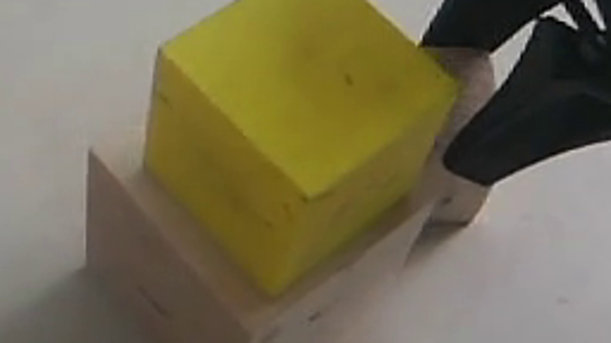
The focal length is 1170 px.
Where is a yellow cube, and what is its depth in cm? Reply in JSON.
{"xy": [299, 108], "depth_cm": 30.8}
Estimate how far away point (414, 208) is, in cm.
36.7
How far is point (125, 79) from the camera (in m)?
0.48
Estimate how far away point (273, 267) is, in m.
0.33
